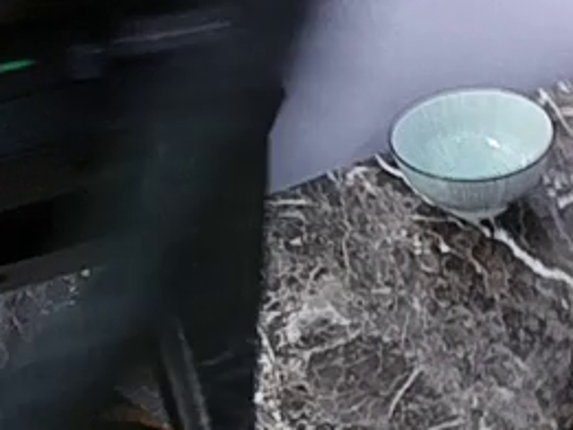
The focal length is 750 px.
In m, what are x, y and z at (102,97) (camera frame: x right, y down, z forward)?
(-0.027, -0.017, 0.107)

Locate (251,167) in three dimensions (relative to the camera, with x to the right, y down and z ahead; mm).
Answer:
(-5, -7, 112)

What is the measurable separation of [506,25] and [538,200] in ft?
0.648

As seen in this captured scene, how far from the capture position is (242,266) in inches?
4.38

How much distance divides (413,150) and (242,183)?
0.416 m

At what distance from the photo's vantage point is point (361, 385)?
421mm

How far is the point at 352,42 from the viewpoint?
596 mm

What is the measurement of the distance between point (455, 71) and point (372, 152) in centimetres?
10.3

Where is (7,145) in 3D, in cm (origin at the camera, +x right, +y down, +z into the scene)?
(-3.9, -1.0, 10.0)

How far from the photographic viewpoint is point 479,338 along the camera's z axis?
0.428 m

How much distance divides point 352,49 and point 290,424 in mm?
319

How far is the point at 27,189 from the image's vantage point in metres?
0.109

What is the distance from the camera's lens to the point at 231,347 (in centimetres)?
11.1

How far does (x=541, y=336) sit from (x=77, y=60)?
371mm

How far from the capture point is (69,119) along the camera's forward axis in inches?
4.08

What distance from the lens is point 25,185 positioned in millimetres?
107

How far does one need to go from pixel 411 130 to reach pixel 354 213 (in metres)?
0.075

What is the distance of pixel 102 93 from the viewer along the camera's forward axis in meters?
0.107
